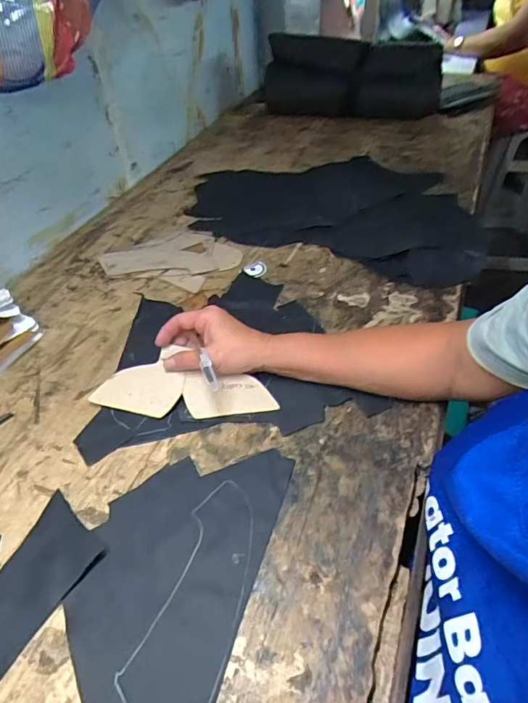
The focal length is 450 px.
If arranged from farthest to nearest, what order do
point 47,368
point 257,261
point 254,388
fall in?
1. point 257,261
2. point 47,368
3. point 254,388

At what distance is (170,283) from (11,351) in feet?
0.723

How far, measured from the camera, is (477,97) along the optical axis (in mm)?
1069

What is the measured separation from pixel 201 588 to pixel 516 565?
22.8 cm

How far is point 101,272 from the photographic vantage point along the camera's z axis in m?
0.668

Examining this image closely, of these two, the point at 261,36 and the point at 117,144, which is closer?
the point at 117,144

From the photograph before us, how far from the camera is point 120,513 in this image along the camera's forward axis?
0.395 meters

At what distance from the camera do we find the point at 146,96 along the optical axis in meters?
0.831

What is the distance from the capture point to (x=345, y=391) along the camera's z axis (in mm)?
473

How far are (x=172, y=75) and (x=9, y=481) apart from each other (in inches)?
32.23

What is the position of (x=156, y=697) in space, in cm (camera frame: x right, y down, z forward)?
(-7.3, 23.4, 30.2)

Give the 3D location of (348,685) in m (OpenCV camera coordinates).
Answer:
(0.056, 0.224, 0.299)

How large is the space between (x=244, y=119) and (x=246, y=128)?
5.2 centimetres

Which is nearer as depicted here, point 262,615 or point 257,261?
point 262,615

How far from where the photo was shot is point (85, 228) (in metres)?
0.765

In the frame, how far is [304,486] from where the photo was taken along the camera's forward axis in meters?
0.404

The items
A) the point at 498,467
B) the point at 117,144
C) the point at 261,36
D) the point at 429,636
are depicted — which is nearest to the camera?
the point at 498,467

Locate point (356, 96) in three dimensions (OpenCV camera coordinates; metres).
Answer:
(0.207, -0.571, 0.999)

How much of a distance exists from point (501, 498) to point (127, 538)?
0.287 meters

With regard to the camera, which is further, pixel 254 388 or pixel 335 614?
pixel 254 388

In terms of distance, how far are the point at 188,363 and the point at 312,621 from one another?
0.849ft

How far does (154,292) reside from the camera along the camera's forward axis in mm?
625

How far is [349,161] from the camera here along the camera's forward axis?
877mm
